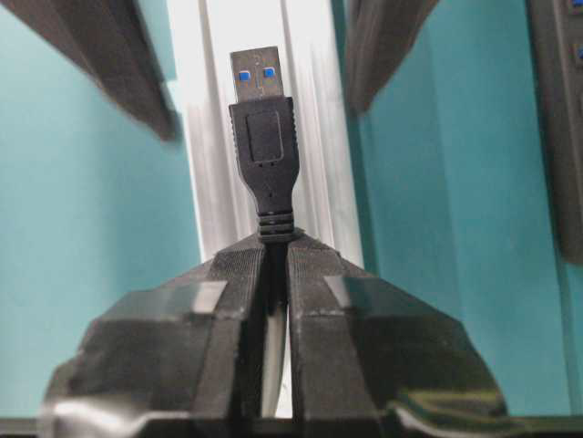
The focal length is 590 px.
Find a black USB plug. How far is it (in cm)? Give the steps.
Location: (261, 113)
Edge pixels: (253, 49), (280, 241)
Size in pixels = sqrt((280 - 253)^2 + (241 - 49)^2) = 194 px
Real size ≈ 4.7 cm
Distance = focal length * real size / size in pixels = 590 * 4.7 / 194 = 14.3 cm
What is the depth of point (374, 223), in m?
0.25
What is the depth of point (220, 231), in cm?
22.1
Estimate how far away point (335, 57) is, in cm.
22.4
